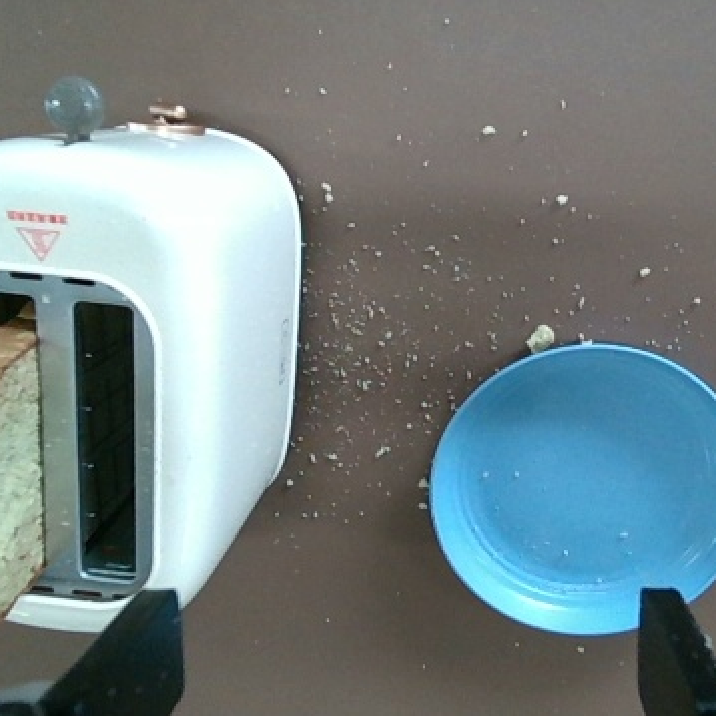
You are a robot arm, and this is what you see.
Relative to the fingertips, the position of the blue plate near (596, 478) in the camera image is higher.
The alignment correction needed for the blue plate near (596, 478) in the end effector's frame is 9.5cm right and 7.2cm down.
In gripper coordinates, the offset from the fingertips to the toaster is 11.3cm left, 7.9cm up and 14.5cm forward.
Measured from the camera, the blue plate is 49.2cm away.
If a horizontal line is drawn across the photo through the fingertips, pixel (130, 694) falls below it.
